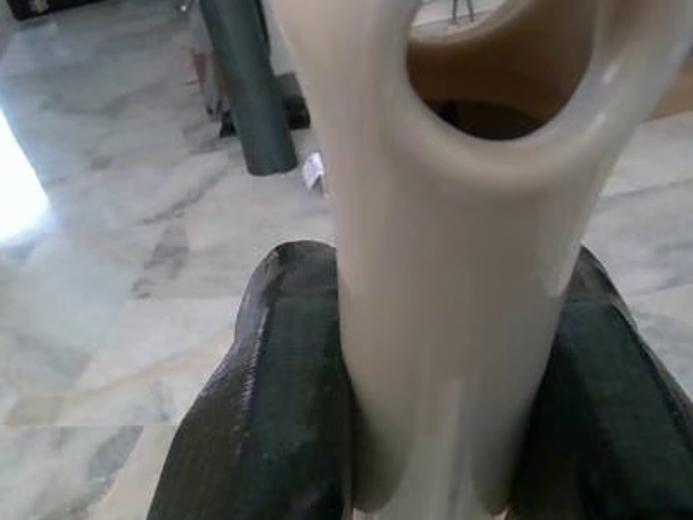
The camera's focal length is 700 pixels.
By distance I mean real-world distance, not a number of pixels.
* **dist the spot at pixel 79,436 to the spot at pixel 482,393:** 115.9 centimetres.
* **the spot at pixel 122,381–the spot at pixel 448,486 distance:** 119.6 centimetres.
* **shallower of the spot at pixel 477,340 and the spot at pixel 79,436:** The spot at pixel 477,340.
* **the spot at pixel 477,340 ↔ the spot at pixel 81,417 distance:** 119.4 centimetres.
